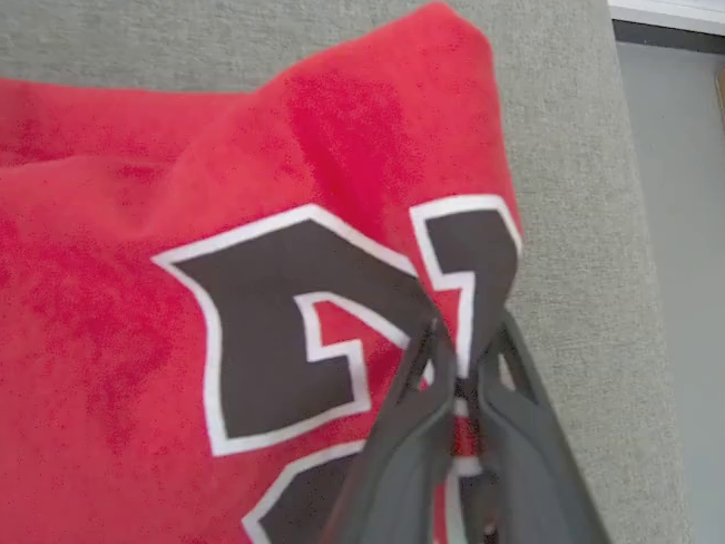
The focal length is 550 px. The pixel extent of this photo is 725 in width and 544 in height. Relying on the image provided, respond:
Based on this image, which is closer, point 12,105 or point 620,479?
point 12,105

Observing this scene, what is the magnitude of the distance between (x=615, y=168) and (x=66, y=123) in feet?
0.634

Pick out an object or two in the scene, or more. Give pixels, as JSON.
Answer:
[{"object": "shirt", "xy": [36, 293]}]

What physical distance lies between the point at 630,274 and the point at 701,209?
51.8 centimetres

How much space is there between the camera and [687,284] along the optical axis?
23.69 inches

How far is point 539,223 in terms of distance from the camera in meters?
0.199

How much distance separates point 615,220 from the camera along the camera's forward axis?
21.3 cm

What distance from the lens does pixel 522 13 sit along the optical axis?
21.8 centimetres

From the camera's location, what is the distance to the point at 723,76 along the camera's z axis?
0.636 m

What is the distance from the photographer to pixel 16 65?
6.69 inches

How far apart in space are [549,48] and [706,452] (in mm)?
560

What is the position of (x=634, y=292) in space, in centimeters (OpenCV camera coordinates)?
(11.1, 0.9, 21.1)

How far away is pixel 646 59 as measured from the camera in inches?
25.35

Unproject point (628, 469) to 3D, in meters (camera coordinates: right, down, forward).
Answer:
(0.100, 0.075, 0.196)

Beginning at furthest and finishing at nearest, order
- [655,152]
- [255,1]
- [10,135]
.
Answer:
1. [655,152]
2. [255,1]
3. [10,135]

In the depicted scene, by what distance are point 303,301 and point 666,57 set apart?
72.7 centimetres

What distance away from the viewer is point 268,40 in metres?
0.188

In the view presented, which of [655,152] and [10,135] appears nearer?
[10,135]
